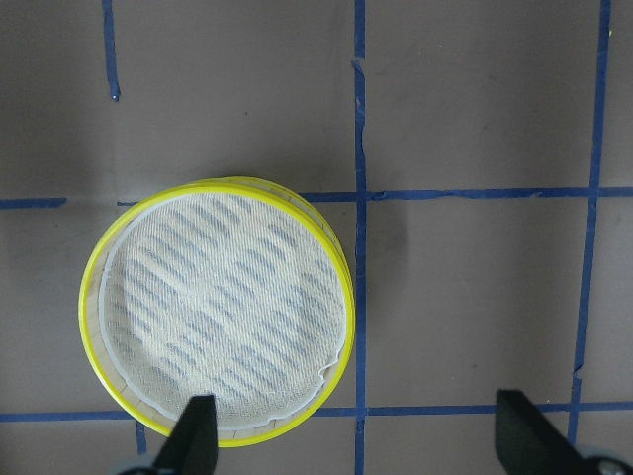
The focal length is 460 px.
camera range to point <340, 184>: 18.3 inches
lens-to-point <249, 82> distance: 17.7 inches
point <15, 160> to point <359, 120> straight line: 13.7 inches
point <359, 120> z distance from camera: 17.9 inches
camera-to-point <9, 41> distance: 17.4 inches
point <242, 169> / point <249, 82> distance: 3.3 inches
